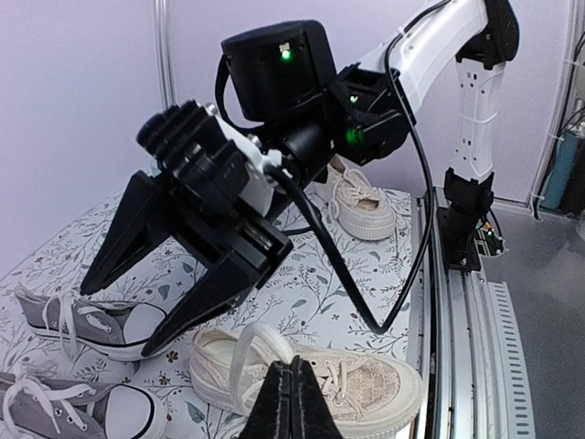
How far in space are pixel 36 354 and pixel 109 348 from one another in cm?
14.3

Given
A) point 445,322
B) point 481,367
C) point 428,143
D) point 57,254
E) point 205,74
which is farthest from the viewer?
point 205,74

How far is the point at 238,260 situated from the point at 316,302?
29.4 centimetres

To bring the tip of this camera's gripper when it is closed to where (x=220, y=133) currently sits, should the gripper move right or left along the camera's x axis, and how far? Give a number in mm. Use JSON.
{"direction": "left", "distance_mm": 23}

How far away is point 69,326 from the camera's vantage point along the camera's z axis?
304 millimetres

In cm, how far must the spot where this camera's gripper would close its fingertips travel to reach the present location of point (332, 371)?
21.4

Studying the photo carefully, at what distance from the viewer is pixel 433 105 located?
64.3 centimetres

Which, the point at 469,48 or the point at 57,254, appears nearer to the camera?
the point at 469,48

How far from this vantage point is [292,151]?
0.685 feet

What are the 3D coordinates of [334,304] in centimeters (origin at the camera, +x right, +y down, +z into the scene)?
(6.2, 12.5, 42.2)

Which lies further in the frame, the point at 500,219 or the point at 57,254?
the point at 500,219

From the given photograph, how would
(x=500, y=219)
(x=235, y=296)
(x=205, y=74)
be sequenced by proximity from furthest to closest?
(x=205, y=74)
(x=500, y=219)
(x=235, y=296)

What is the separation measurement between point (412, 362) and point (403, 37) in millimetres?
365

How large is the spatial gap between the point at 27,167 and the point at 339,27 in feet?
2.391

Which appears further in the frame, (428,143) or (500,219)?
(428,143)

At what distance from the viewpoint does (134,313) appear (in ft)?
1.124

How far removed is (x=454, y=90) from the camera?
0.607 m

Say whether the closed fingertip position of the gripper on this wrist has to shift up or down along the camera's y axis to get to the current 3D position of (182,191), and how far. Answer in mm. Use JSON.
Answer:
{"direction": "up", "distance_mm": 65}

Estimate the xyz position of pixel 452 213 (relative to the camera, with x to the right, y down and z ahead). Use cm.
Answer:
(29.3, -0.3, 51.2)

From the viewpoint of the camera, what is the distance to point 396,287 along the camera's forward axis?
446 mm

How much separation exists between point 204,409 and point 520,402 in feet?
1.222

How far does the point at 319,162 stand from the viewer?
0.752 feet

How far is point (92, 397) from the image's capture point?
0.780 ft

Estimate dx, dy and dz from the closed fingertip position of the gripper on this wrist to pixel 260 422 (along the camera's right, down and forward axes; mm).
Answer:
(-7, -4, -33)

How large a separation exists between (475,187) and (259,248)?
418 mm

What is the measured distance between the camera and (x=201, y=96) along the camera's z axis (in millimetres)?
810

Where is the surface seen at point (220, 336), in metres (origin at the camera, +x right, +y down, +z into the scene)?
(-0.068, 0.119, 0.288)
